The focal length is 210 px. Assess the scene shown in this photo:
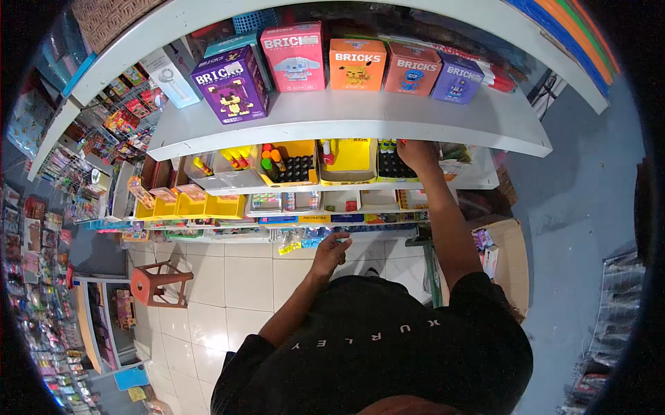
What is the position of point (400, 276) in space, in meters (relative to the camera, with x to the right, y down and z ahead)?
(0.540, 0.472, 1.422)

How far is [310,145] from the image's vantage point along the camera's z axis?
51.1cm

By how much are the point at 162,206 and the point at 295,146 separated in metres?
0.818

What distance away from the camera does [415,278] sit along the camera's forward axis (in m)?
1.395

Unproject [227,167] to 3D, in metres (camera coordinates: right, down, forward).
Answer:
(-0.266, -0.119, 0.530)

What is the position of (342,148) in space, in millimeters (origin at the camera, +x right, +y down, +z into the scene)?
(45, -167, 549)

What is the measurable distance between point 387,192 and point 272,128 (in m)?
0.624

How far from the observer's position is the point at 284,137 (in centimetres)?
31.5

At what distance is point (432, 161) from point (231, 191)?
0.510m

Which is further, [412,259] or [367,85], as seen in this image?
[412,259]

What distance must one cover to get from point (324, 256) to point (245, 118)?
353mm

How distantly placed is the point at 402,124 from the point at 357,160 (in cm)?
24.5

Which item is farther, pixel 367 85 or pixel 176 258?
pixel 176 258

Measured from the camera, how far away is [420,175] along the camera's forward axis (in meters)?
0.396

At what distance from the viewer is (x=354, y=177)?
52.9cm

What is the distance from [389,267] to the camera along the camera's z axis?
143.5 centimetres

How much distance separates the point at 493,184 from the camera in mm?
513

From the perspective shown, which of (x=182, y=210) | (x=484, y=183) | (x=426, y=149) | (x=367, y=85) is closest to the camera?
(x=367, y=85)

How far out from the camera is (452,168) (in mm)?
444

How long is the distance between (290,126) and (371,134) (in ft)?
0.408

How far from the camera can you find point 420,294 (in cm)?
132.8

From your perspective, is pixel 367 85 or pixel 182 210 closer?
pixel 367 85

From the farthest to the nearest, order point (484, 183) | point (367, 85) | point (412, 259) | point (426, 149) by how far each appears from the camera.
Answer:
1. point (412, 259)
2. point (484, 183)
3. point (426, 149)
4. point (367, 85)
